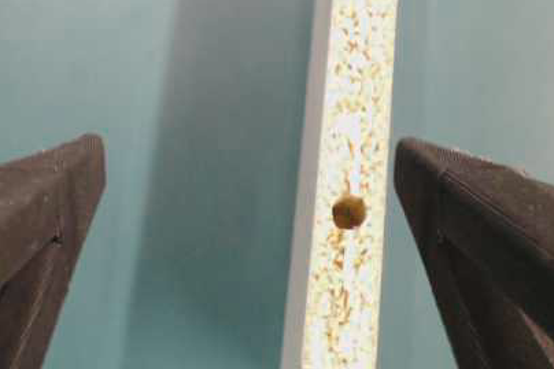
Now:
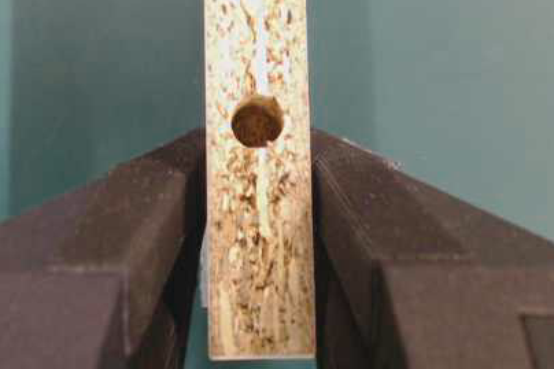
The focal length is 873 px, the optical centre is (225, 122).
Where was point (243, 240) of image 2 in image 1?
[332, 290]
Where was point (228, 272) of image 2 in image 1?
[320, 309]
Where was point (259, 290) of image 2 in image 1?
[340, 324]
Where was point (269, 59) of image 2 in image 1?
[361, 172]
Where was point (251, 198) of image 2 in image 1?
[340, 262]
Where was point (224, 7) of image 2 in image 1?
[334, 135]
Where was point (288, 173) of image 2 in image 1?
[367, 249]
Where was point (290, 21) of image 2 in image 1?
[377, 149]
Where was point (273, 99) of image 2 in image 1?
[361, 199]
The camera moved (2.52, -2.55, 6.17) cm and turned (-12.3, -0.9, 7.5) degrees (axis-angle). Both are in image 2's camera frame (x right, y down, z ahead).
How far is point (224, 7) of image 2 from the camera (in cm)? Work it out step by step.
In image 1: (334, 135)
Lens distortion: small
Without the rotation = (334, 135) rotated by (12.3, 0.9, -7.5) degrees = (339, -70)
Parallax in x = 339 - 224 = 115 px
Pixels from centre = 339 - 225 = 114 px
Depth = (focal length * move right - pixels from centre * move ahead) / parallax = (873 * 2.52 - 114 * 6.17) / 115 = (2199.96 - 703.38) / 115 = 1496.58 / 115 = 13.0 cm
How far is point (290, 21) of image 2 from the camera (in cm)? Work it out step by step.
In image 1: (377, 149)
Lens distortion: small
Without the rotation = (377, 149) rotated by (12.3, 0.9, -7.5) degrees = (384, -62)
Parallax in x = 384 - 290 = 94 px
Pixels from centre = 384 - 225 = 159 px
Depth = (focal length * move right - pixels from centre * move ahead) / parallax = (873 * 2.52 - 159 * 6.17) / 94 = (2199.96 - 981.03) / 94 = 1218.93 / 94 = 13.0 cm
